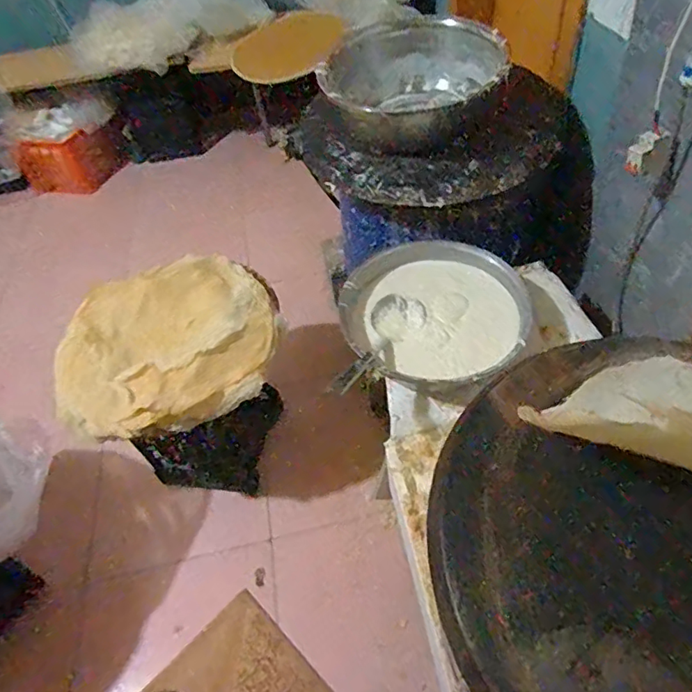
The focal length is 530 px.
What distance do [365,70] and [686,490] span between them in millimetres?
1085

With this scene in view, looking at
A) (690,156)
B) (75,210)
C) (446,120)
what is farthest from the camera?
(75,210)

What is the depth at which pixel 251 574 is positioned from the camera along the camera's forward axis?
1473 mm

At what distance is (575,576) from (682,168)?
2.575 ft

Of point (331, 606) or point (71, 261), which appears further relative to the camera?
point (71, 261)

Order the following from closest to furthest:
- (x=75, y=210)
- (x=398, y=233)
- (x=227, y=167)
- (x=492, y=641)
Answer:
(x=492, y=641) → (x=398, y=233) → (x=227, y=167) → (x=75, y=210)

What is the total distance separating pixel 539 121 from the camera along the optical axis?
106.6 cm

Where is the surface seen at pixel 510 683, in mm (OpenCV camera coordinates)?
(157, 320, 507)

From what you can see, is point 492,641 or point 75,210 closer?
point 492,641

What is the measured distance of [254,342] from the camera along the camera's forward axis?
4.140 ft

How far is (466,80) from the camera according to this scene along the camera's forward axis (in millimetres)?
1252

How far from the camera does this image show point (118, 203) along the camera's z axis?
1724 mm

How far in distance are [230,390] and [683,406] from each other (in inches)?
34.80

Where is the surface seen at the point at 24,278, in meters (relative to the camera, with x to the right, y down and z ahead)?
(-1.073, -0.229, 1.833)

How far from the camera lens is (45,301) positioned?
1909mm

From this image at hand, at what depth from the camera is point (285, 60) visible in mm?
1220

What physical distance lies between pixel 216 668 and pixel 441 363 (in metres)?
0.946

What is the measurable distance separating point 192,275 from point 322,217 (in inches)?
19.85

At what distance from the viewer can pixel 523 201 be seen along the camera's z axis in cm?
118.0

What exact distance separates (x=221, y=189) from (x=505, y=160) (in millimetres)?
919

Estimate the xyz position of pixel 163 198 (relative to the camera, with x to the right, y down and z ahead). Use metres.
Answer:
(-0.576, -0.471, 1.704)

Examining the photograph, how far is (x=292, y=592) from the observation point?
1.423 metres

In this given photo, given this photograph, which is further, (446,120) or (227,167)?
(227,167)
